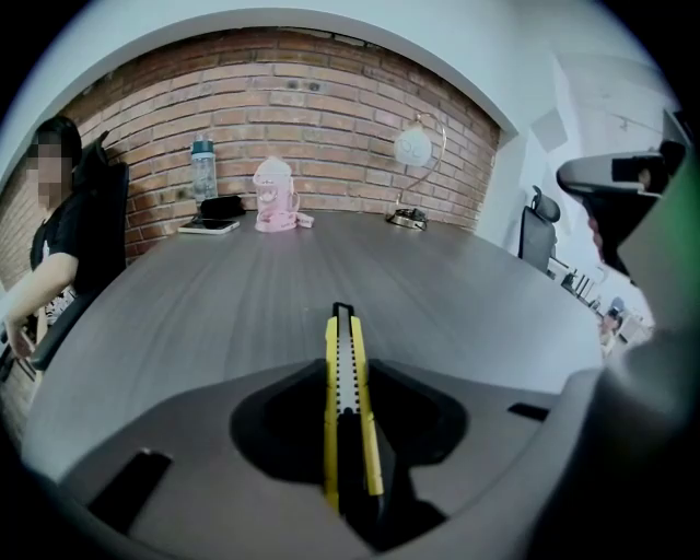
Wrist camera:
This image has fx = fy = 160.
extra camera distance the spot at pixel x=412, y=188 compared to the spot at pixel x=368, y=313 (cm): 48
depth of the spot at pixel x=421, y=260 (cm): 29
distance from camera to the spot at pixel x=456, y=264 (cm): 31
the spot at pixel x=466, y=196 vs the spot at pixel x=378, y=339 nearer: spot at pixel x=378, y=339
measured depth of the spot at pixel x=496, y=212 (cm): 74
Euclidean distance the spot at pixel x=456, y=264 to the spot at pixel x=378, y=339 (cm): 28
